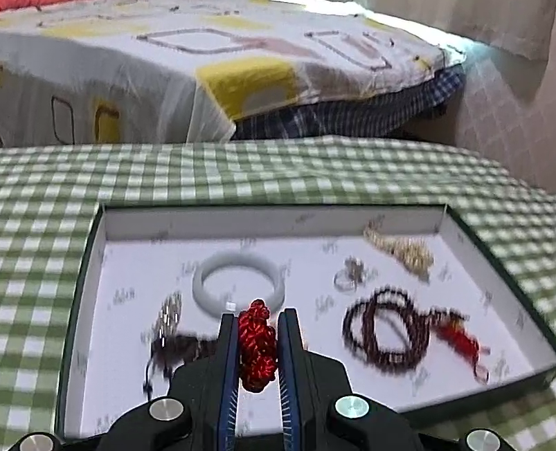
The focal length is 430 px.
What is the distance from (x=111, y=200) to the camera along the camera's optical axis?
402 mm

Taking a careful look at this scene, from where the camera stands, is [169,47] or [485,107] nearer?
[169,47]

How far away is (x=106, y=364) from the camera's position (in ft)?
0.80

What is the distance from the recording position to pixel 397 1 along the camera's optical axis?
1586 millimetres

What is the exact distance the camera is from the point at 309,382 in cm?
8.7

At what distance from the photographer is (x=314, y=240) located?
1.260 ft

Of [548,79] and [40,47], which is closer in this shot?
[40,47]

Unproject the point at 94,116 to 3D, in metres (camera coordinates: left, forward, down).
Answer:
(0.346, 0.733, -0.207)

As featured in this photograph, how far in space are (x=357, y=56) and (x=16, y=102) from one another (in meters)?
0.92

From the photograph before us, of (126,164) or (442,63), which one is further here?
(442,63)

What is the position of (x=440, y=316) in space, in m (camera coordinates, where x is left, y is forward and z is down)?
(-0.127, 0.310, 0.071)

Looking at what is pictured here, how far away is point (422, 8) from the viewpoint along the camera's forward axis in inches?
60.24

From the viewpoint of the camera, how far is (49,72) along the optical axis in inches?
30.89

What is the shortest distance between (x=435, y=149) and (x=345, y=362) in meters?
0.49

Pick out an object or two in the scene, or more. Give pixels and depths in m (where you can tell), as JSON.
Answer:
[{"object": "white jade bangle", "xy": [239, 282]}, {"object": "green jewelry tray", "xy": [85, 287], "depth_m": 0.265}, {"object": "ring", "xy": [352, 275]}, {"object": "red knotted ornament", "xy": [258, 344], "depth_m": 0.114}, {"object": "bed", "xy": [185, 56], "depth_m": 0.660}]

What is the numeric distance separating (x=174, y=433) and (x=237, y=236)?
0.30 meters

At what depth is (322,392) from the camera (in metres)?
0.08

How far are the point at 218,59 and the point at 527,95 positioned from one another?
4.744 feet
